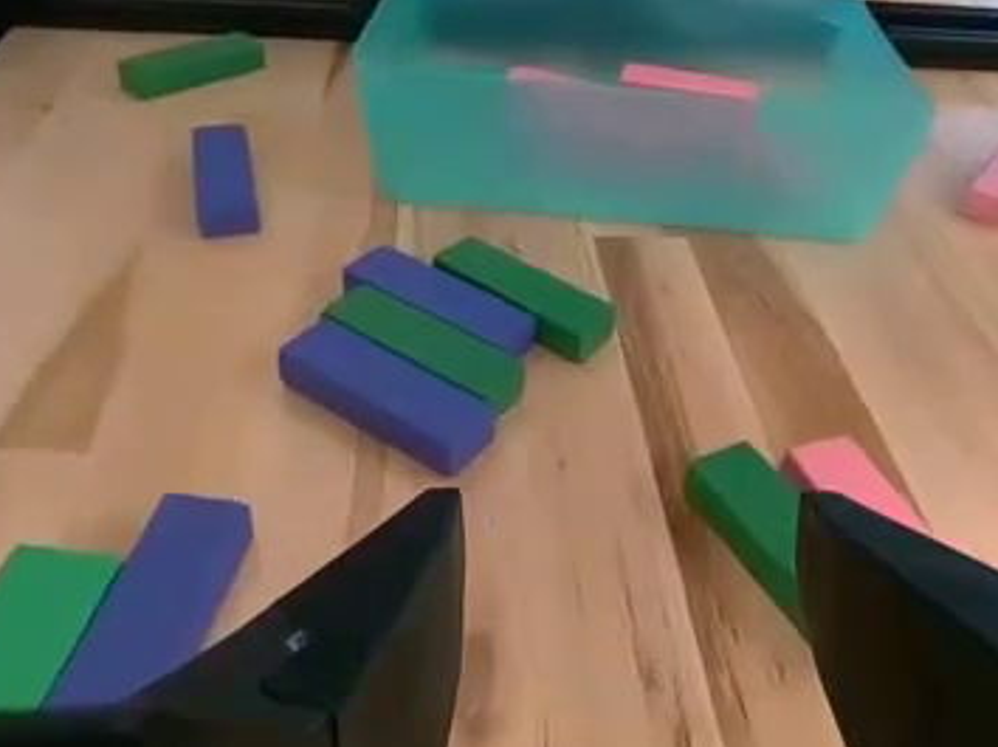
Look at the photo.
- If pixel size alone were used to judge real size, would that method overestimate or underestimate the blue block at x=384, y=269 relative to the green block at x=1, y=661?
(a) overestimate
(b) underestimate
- b
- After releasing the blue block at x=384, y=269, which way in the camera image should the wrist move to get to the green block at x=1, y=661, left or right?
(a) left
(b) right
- a
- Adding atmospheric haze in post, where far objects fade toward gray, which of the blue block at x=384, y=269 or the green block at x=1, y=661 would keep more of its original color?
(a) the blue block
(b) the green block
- b
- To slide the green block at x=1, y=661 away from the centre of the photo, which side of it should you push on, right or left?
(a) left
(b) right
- b
